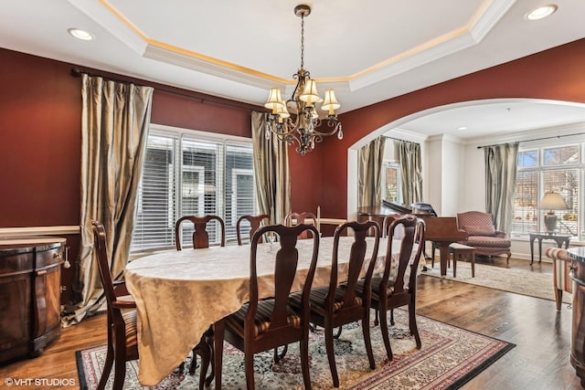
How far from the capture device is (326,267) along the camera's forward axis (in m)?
2.19

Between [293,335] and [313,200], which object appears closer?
[293,335]

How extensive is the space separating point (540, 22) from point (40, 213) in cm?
477

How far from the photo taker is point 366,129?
4.70 metres

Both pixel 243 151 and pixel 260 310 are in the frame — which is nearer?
pixel 260 310

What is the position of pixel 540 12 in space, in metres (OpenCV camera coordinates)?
(1.87, -1.38, 2.35)

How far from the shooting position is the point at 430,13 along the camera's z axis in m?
2.57

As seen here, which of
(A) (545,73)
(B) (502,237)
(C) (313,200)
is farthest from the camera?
(B) (502,237)

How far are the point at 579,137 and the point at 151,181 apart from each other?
25.2ft

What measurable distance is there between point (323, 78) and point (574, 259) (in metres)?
3.10

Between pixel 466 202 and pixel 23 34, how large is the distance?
8.49m

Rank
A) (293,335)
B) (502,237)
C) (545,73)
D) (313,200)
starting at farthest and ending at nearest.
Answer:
(502,237), (313,200), (545,73), (293,335)

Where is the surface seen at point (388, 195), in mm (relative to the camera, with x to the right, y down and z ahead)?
(2075, 0, 6711)

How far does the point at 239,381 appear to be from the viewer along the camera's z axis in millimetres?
2098

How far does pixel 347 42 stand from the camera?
3.06 meters

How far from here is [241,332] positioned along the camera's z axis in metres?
1.82

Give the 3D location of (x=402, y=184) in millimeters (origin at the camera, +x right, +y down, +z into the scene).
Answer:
(2436, -243, 6898)

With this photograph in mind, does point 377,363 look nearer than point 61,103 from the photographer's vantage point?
Yes

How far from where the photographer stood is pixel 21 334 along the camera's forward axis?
7.75ft

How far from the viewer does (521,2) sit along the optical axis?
2.23m

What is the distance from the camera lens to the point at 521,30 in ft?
8.49

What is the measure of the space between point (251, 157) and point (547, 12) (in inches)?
138

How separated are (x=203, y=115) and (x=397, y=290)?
127 inches
